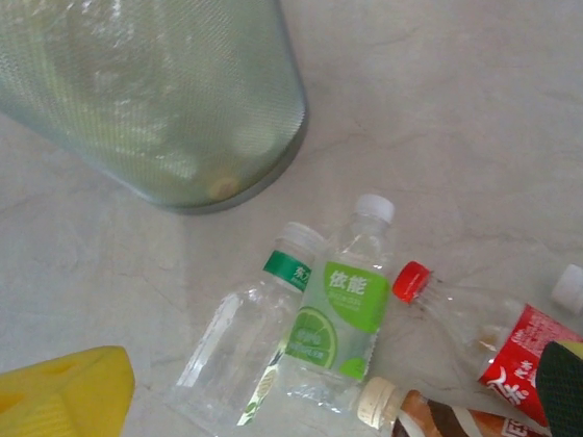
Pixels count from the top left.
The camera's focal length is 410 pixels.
On the horizontal axis of the image, the gripper is positioned relative to the brown bottle at (x=438, y=431) on the left.
Side of the red-labelled bottle at (x=498, y=334) the gripper is on (as seen in the image): left
The vertical direction in the image that takes the gripper away from the brown bottle at (x=438, y=431) is up.
The brown bottle at (x=438, y=431) is the target; the vertical direction the red-labelled bottle at (x=498, y=334) needs to travel in the image is down.
